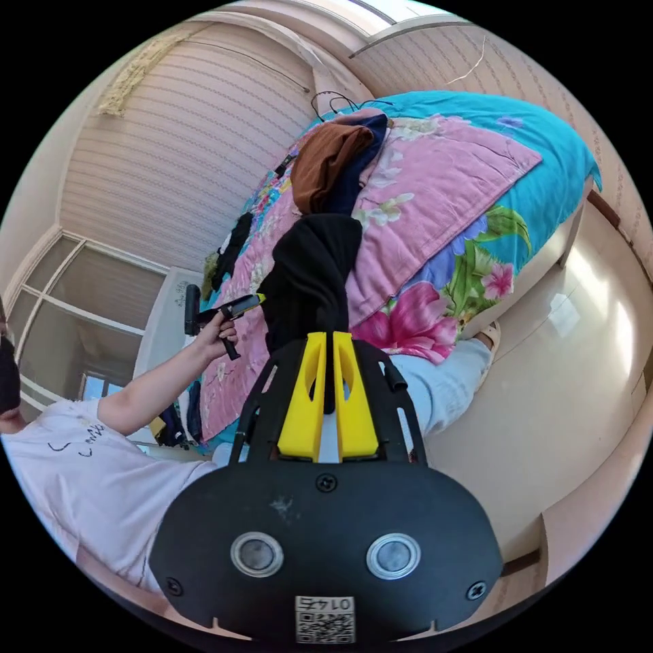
Compute the depth of point (478, 403) in camera coordinates. Use centimetres. Answer: 61.6 cm
How far apart are point (221, 326) and point (245, 379) in real space, point to point in centimetres? Answer: 29.3 cm
By how much does the camera's distance to point (221, 326) exceed its distance to point (409, 290) in centimetres? Answer: 9.0 cm
Who's farther from the camera here, point (396, 326) or point (445, 262)? Answer: point (396, 326)
Relative to the camera, is point (245, 379) nearer than point (159, 331)? (Y/N) Answer: Y
